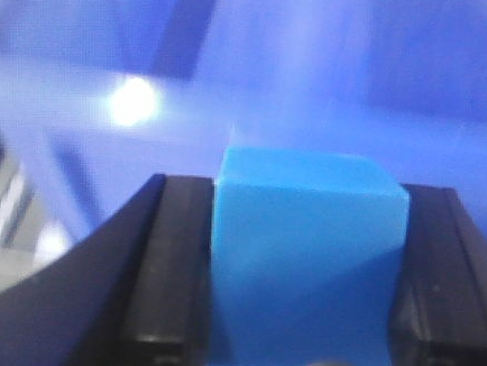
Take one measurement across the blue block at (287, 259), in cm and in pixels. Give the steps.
Real size ≈ 3.3 cm
Edge pixels: (212, 254), (399, 267)
Size in the image = √((399 - 212)² + (267 - 254)²) = 187 px
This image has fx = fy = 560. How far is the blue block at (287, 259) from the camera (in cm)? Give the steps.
Distance from the camera = focal length × real size / size in the image = 560 × 3.3 / 187 = 9.9 cm
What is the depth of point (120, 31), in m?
0.352
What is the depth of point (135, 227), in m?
0.092
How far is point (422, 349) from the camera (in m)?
0.076
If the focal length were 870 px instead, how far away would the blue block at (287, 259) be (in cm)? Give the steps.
Distance from the camera = focal length × real size / size in the image = 870 × 3.3 / 187 = 15.4 cm
